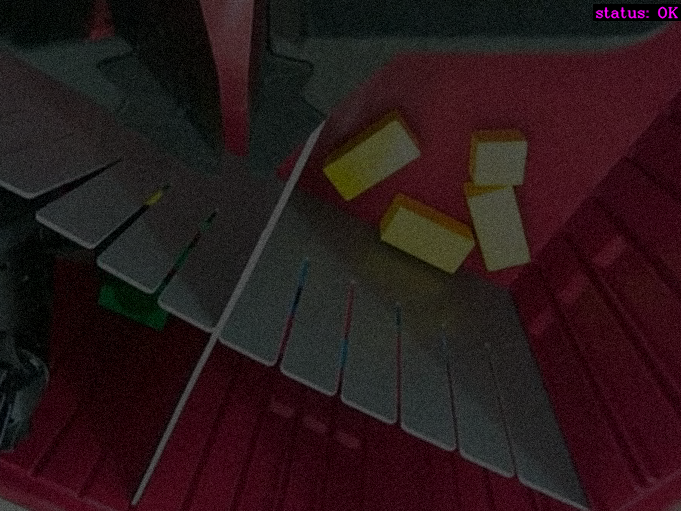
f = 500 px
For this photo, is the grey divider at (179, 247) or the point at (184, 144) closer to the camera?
the point at (184, 144)
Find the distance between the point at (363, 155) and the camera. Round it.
30 centimetres
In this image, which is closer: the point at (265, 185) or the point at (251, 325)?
the point at (251, 325)
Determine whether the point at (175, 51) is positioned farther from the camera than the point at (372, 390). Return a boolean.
false
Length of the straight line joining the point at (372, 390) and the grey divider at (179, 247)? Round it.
11 centimetres
